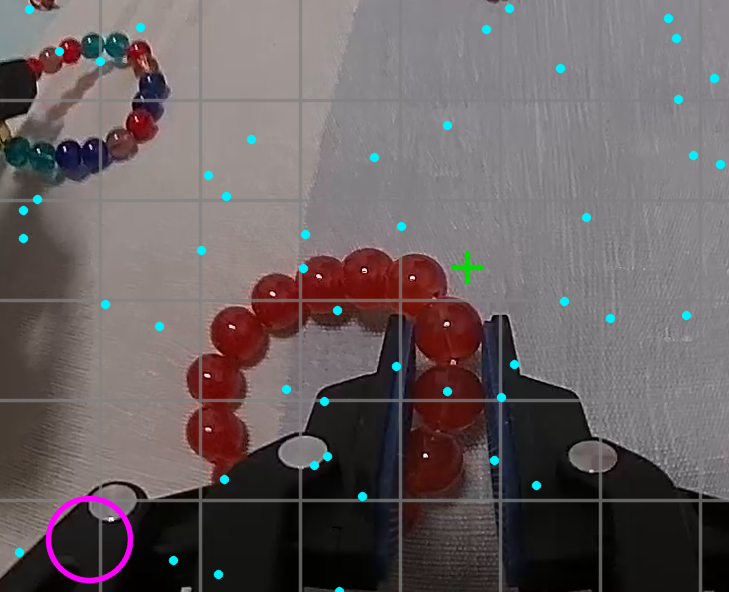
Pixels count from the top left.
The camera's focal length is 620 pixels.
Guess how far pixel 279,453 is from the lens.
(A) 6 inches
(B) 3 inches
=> (B) 3 inches
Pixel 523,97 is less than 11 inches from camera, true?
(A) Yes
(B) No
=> (A) Yes
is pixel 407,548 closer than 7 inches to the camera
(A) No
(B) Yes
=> (B) Yes
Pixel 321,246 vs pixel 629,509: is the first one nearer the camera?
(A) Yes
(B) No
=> (B) No
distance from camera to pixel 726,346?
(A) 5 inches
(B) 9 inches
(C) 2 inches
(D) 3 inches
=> (A) 5 inches
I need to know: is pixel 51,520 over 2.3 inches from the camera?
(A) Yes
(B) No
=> (A) Yes
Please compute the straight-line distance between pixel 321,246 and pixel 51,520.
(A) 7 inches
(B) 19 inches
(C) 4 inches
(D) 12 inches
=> (C) 4 inches
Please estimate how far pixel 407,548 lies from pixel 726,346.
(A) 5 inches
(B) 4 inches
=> (B) 4 inches
